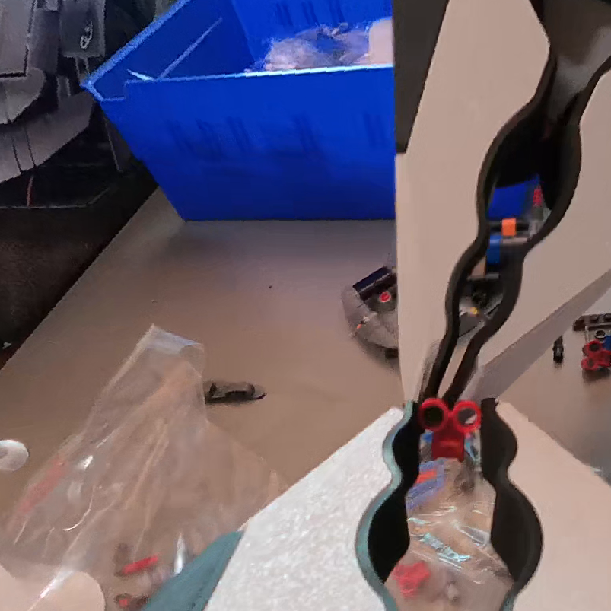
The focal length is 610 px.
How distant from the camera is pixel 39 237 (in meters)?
0.505

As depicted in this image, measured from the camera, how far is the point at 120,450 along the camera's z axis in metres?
0.344

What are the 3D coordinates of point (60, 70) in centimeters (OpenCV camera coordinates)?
(-15.2, -14.5, 52.9)

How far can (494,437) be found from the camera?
0.370 ft

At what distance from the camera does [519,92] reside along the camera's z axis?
0.147 m

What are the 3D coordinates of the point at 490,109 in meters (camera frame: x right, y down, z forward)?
(0.044, -0.042, 0.149)

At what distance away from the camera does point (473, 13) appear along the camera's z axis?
151mm

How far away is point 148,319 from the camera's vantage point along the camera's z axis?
0.456m

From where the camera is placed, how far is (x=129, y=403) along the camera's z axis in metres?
0.370

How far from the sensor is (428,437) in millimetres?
150

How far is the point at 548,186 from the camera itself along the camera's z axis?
0.588 feet
